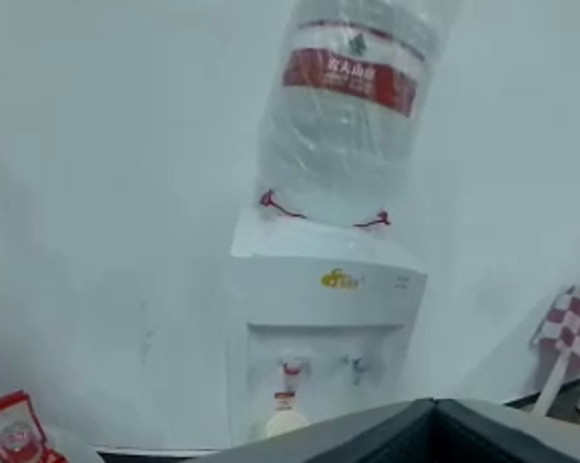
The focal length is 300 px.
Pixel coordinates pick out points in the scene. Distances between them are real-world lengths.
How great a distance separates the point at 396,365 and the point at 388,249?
0.213 m

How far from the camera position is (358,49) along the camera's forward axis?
0.366 m

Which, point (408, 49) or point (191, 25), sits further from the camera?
point (191, 25)

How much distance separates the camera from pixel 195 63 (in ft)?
1.825

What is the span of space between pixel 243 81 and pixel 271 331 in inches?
17.36

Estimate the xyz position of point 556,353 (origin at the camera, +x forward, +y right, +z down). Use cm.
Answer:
(92.1, 114.4, 56.9)

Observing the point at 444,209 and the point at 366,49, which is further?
the point at 444,209

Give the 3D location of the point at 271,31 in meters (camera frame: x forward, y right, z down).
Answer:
(0.549, -0.059, -0.370)

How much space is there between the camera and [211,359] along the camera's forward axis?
28.46 inches

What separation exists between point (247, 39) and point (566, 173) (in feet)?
3.149

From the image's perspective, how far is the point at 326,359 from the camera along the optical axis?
46.9cm

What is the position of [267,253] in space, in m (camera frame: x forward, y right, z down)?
(0.396, -0.028, 0.027)

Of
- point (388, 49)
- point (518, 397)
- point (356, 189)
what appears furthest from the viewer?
point (518, 397)

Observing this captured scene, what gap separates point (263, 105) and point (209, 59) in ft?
0.427

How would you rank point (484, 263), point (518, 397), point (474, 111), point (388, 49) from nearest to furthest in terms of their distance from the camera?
point (388, 49) < point (474, 111) < point (484, 263) < point (518, 397)

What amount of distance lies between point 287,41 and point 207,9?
22.2 centimetres

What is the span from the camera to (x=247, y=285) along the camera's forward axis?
0.396m

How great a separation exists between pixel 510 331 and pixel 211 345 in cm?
95.5

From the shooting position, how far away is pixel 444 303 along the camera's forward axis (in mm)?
763

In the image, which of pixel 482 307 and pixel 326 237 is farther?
pixel 482 307

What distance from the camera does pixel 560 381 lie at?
0.763m

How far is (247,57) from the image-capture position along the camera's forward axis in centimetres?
56.0

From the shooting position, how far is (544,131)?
2.093ft
